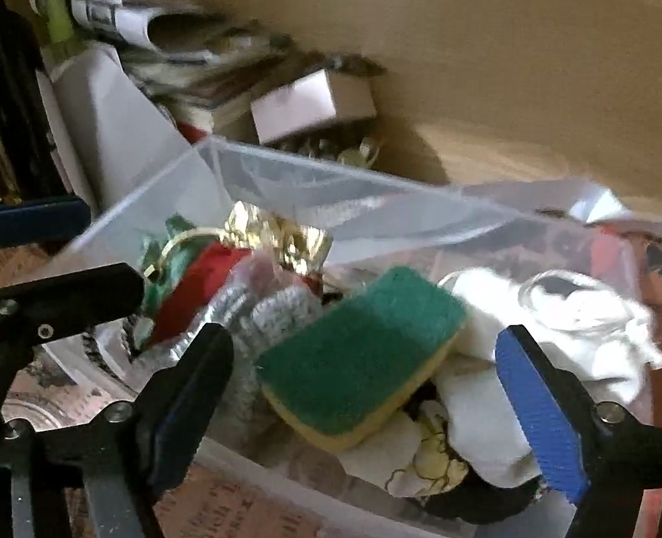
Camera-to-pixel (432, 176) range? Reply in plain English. 32.6 cm, roughly.
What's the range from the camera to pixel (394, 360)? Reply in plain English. That's 11.3 cm.
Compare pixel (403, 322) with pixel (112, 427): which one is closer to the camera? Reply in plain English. pixel (112, 427)
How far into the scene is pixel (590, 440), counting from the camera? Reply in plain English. Close to 6.1 cm.
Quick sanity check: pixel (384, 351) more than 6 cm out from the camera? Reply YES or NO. YES
